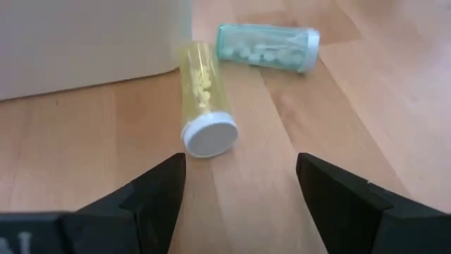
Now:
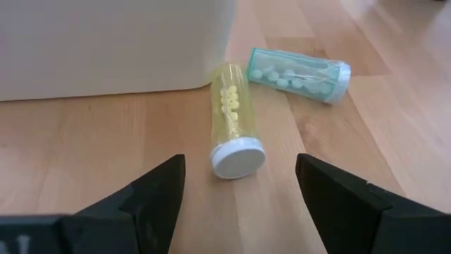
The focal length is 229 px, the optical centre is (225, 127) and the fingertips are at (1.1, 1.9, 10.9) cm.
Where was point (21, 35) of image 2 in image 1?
out of view
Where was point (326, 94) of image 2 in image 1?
[298, 64]
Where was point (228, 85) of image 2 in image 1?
[197, 64]
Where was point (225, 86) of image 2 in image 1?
[193, 65]
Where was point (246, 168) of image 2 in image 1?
[221, 144]
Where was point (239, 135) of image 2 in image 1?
[209, 111]
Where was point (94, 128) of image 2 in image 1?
[63, 123]
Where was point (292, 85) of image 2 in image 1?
[264, 58]
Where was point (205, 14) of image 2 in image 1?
out of view
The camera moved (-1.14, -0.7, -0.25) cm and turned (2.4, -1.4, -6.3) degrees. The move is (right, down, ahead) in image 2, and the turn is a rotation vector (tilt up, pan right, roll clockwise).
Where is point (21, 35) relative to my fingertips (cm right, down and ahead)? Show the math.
Match in image 1: out of view, so can't triangulate
Depth ≈ 10.3 cm
Right of the camera = (x - centre x) · depth / focal length = (21 - 225) · 10.3 / 229 = -9.2 cm
Down from the camera = (y - centre y) · depth / focal length = (35 - 127) · 10.3 / 229 = -4.1 cm
From the fingertips = (right, down, depth) - fingertips = (-9.2, -4.1, 10.3) - (1.1, 1.9, 10.9) = (-10.3, -6.0, -0.6) cm
Between the fingers? no
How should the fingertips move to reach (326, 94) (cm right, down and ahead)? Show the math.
Match in image 1: (298, 64)
Lens distortion: small
With the camera's turn undone = (298, 64) rotated by (-2.4, 1.4, 6.3) degrees = (309, 82)
Parallax in x = 309 - 326 = -17 px
Pixels from centre = 309 - 225 = 84 px
Depth = (focal length · move right - pixels from centre · move ahead) / parallax = (229 · (-1.14) - 84 · (-0.25)) / (-17) = (-261.06 - (-21)) / (-17) = -240.06 / (-17) = 14.1 cm
Right of the camera = (x - centre x) · depth / focal length = (326 - 225) · 14.1 / 229 = 6.2 cm
Down from the camera = (y - centre y) · depth / focal length = (94 - 127) · 14.1 / 229 = -2.0 cm
From the fingertips = (right, down, depth) - fingertips = (6.2, -2.0, 14.1) - (1.1, 1.9, 10.9) = (5.1, -3.9, 3.2) cm
Between the fingers? no
